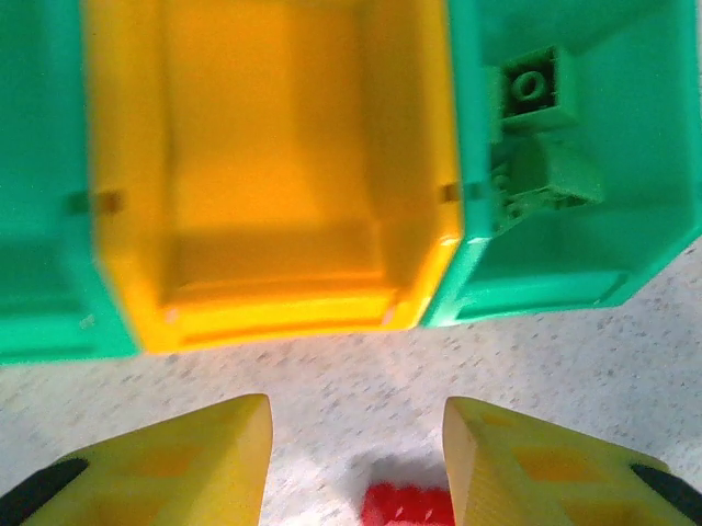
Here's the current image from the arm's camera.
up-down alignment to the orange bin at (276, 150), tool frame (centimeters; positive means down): -2.5
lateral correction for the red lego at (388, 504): right
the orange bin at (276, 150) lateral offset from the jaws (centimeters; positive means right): -4.1
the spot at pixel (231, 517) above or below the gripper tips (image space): below
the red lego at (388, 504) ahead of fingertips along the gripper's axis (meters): 0.067
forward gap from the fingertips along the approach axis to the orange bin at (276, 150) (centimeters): 14.9
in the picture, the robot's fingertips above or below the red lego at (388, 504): above
